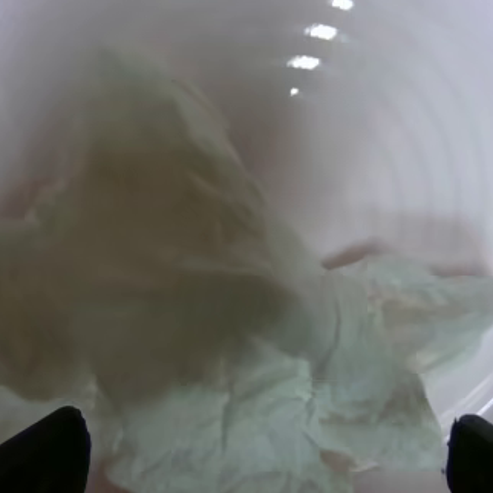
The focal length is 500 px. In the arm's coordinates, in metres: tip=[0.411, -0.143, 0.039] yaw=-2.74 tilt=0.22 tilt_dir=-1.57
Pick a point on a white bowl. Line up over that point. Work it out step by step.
White bowl: at (475, 120)
Going straight down, the gripper lands at: (258, 376)
Gap right in the image ≈ 0.054 m
Gap up in the image ≈ 0.060 m
Image right, in the arm's axes = (cos(yaw), sin(yaw)) = (cos(-2.74), sin(-2.74)) = (-0.920, -0.391)
Image up, in the arm's axes = (-sin(yaw), cos(yaw)) = (0.391, -0.920)
Move = gap right × image right + gap up × image up = 0.054 × (-0.920, -0.391) + 0.060 × (0.391, -0.920) = (-0.026, -0.076) m
Goal = tip + move = (0.411, -0.143) + (-0.026, -0.076) = (0.385, -0.219) m
Length of the move = √((-0.026)² + (-0.076)²) = 0.080 m
Lined up before the move (within 0.02 m)? 0.080 ≥ 0.02, so no
